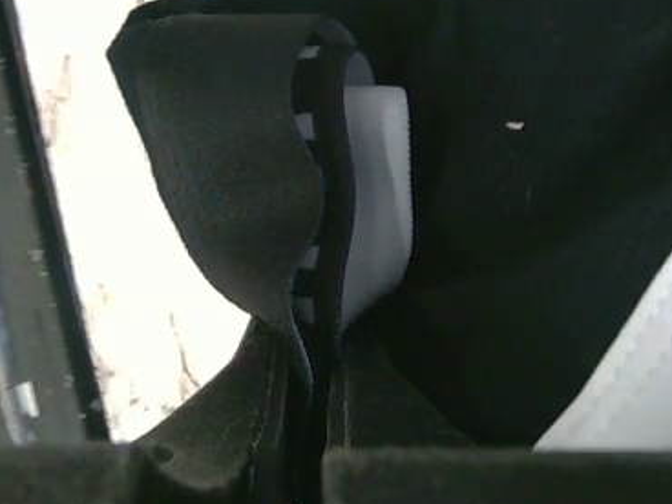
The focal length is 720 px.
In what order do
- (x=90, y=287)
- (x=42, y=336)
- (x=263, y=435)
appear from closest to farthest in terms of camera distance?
(x=263, y=435) → (x=90, y=287) → (x=42, y=336)

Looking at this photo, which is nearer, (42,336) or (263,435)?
(263,435)

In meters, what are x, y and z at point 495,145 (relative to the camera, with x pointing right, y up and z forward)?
(0.025, 0.017, 0.111)

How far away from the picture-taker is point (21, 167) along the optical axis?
0.280 meters

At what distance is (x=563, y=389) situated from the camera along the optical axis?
0.108 metres

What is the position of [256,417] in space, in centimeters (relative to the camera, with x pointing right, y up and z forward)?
(-1.0, -2.0, 8.9)

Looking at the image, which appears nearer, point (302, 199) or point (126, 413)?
point (302, 199)

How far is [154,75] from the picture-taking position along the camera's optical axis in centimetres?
11.1

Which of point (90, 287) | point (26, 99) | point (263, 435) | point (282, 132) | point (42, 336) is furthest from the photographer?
point (42, 336)

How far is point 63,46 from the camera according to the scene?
0.228 m

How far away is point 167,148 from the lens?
0.113 m

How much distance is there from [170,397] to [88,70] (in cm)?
10.6

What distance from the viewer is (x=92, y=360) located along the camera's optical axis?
288 mm

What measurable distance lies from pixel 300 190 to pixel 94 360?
0.615 ft

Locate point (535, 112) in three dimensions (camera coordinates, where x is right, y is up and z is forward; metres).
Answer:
(0.030, 0.021, 0.106)

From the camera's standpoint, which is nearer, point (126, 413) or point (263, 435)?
point (263, 435)

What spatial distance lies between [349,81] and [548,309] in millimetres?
46

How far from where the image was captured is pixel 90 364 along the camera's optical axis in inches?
11.48

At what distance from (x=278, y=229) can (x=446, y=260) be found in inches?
1.16

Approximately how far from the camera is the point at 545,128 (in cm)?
10.5

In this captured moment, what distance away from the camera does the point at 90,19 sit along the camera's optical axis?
0.212 m

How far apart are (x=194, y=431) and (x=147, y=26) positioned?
68 mm

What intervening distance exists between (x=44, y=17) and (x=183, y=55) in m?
0.149
